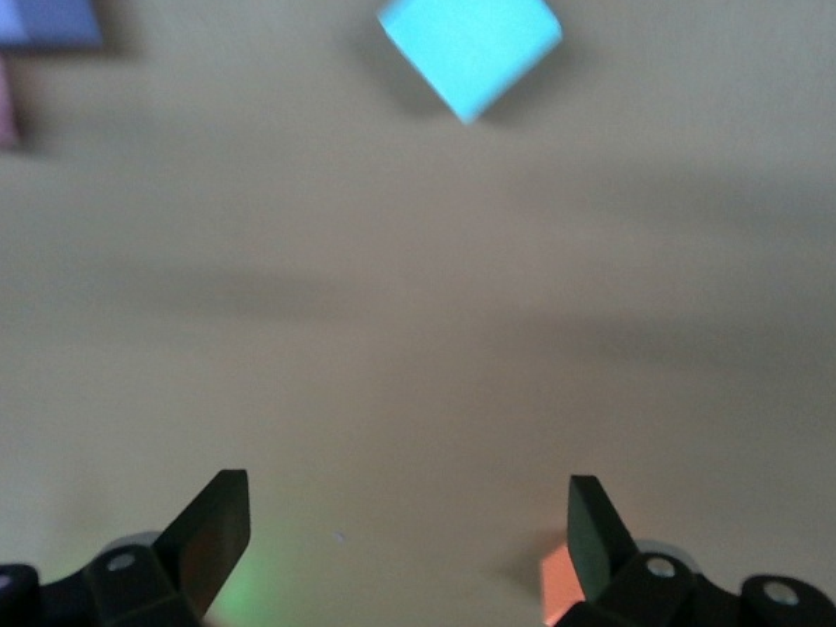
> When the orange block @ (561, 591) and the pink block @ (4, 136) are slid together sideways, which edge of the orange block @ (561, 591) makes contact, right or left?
left
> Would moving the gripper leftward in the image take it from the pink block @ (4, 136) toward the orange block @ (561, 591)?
no
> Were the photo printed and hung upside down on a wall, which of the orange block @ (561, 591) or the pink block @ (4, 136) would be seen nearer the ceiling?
the orange block
